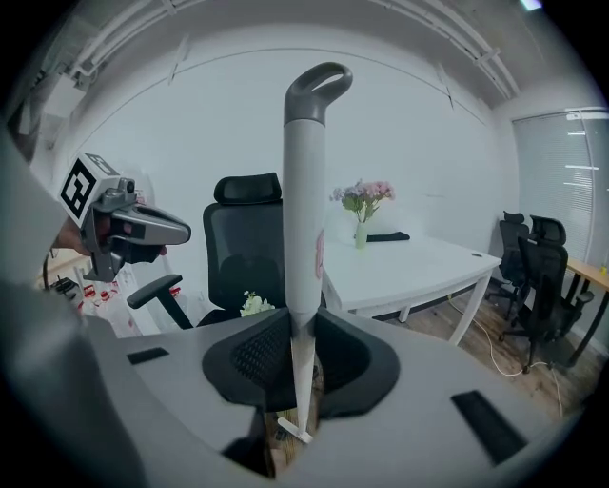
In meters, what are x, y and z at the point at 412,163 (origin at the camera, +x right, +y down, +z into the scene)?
(0.736, -0.539, 0.793)

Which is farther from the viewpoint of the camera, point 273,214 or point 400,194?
point 400,194

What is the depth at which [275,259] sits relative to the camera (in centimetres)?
68.4

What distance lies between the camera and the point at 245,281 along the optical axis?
2.171 ft

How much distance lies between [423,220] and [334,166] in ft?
2.55

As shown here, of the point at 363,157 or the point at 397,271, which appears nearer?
the point at 397,271

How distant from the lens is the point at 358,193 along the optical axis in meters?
0.59

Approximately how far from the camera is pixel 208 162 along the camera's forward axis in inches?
27.26

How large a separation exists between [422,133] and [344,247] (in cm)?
105.9

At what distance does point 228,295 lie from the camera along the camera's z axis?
0.66 m

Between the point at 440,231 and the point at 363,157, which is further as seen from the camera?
the point at 440,231

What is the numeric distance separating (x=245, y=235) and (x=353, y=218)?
0.63 metres

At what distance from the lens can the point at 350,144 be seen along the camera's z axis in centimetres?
74.3

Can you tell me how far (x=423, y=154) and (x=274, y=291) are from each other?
4.388 feet

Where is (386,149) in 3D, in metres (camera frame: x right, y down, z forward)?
(0.517, -0.590, 0.761)

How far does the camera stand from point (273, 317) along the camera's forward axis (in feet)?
0.29

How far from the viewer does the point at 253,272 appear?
2.199 feet
